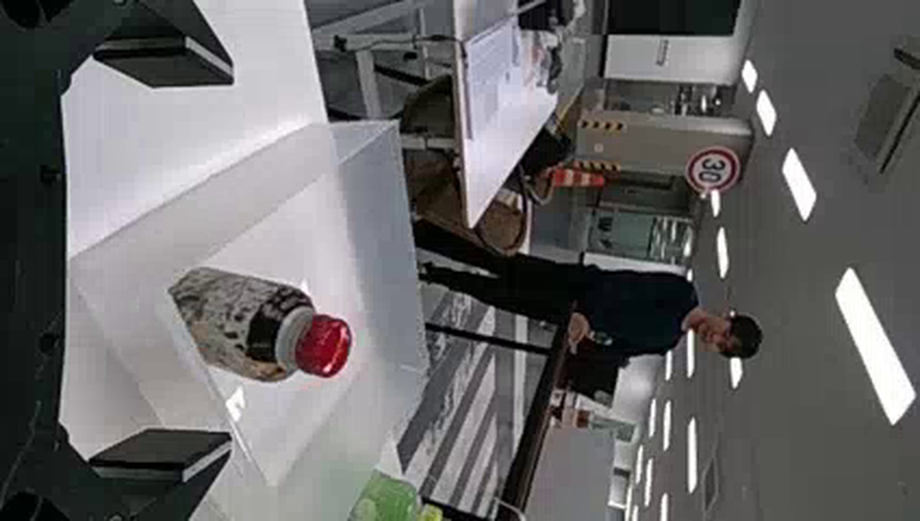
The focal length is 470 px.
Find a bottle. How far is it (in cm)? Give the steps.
Pixel: (263, 335)
Edge pixels: (245, 377), (269, 282)
Size in the image = sqrt((269 - 245)**2 + (377 - 282)**2) = 98 px
Actual size ~ 6.2 cm
Distance from the camera = focal length * actual size / size in the image = 470 * 6.2 / 98 = 29.7 cm
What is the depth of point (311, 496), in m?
0.477
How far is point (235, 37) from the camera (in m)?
0.360
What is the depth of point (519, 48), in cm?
143.9
